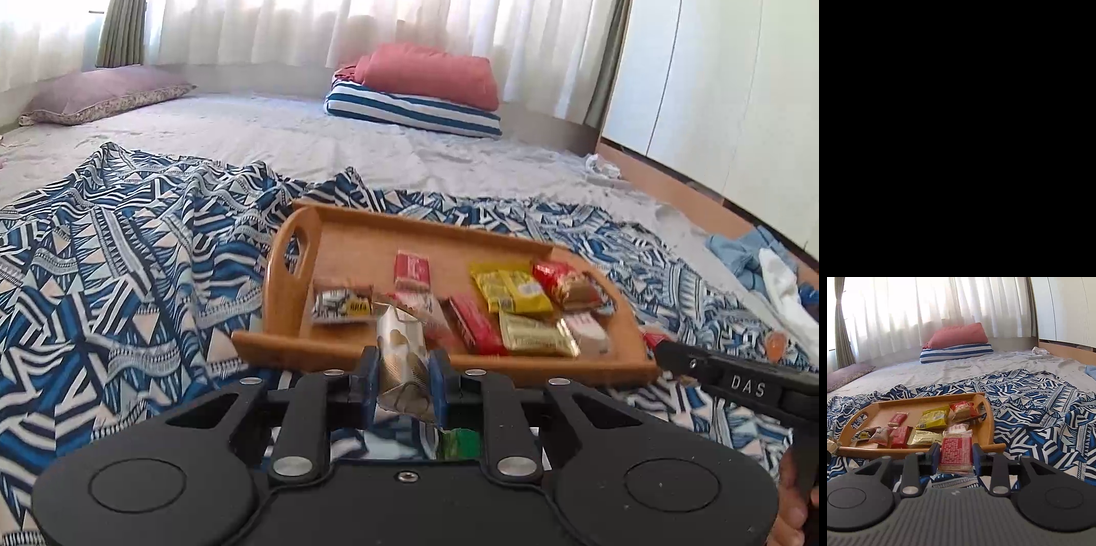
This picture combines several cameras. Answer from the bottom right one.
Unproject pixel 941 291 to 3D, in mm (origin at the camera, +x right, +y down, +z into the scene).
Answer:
(-198, -1289, 1276)

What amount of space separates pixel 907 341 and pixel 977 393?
1.434 metres

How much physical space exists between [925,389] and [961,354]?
797 millimetres

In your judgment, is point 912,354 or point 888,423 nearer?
point 888,423

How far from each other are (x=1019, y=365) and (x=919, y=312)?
1.252 m

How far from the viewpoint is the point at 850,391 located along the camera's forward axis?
2.620 ft

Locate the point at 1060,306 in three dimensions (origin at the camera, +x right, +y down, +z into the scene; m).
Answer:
(0.787, -0.809, 0.804)

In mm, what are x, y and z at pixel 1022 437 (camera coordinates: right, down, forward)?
(115, 48, 274)

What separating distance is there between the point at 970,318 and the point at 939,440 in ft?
5.194

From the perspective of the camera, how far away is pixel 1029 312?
4.523 ft

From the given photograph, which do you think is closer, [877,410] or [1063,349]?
[877,410]

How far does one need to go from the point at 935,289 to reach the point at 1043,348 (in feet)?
4.259

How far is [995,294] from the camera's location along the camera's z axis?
4.254 ft

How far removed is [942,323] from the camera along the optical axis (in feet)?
4.806

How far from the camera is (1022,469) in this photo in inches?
3.04

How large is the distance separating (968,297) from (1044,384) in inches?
55.07

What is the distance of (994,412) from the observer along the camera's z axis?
15.07 inches

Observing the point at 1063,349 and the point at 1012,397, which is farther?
the point at 1063,349

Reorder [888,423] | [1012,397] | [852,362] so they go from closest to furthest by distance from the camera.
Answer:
[888,423]
[1012,397]
[852,362]

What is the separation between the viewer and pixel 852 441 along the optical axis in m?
0.289

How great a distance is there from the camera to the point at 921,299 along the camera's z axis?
1.300 meters

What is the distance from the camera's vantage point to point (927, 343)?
151.1cm

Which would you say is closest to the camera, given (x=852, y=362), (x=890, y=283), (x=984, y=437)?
(x=984, y=437)
